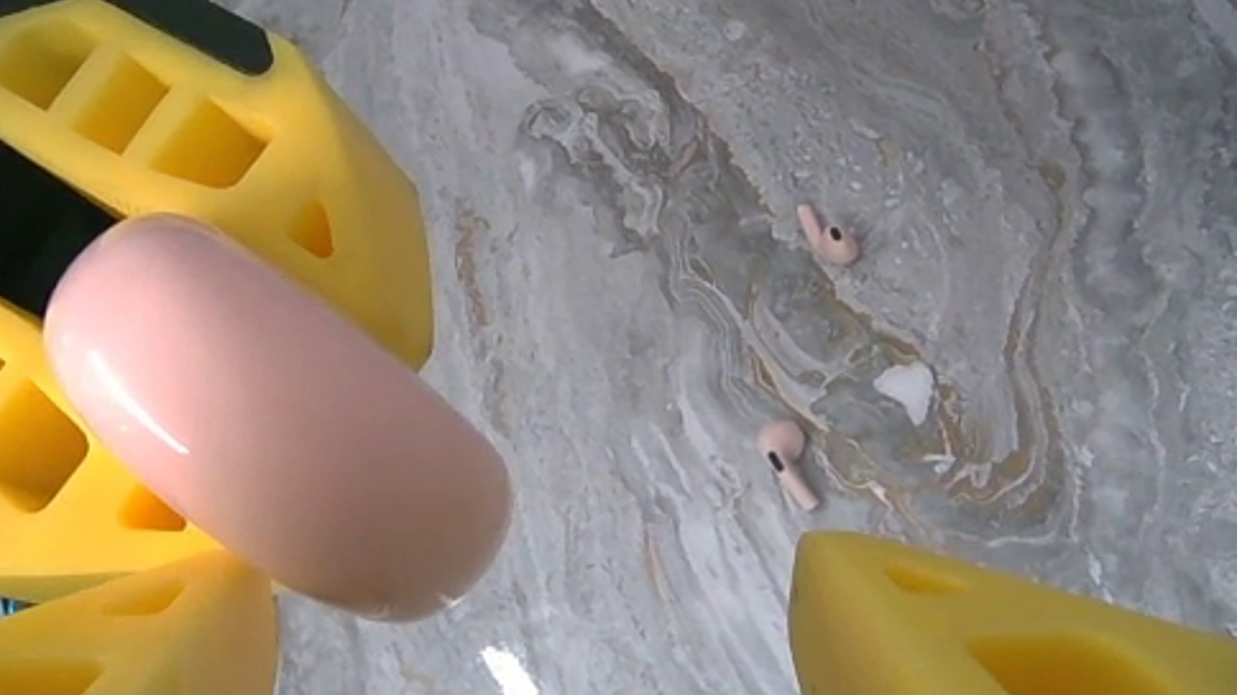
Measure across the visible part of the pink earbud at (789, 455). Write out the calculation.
Real size ≈ 3.1 cm
Opposite edges: (772, 425), (818, 505)
Apparent size = sqrt((818 - 772)^2 + (505 - 425)^2) = 92 px
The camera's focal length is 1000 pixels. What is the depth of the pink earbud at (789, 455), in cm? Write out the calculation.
Depth = focal length * real size / apparent size = 1000 * 3.1 / 92 = 33.7 cm
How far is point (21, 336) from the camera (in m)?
0.11
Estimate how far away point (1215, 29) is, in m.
0.34
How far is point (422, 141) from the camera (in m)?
0.52
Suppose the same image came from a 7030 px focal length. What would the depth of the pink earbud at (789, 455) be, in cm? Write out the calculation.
Depth = focal length * real size / apparent size = 7030 * 3.1 / 92 = 236.9 cm
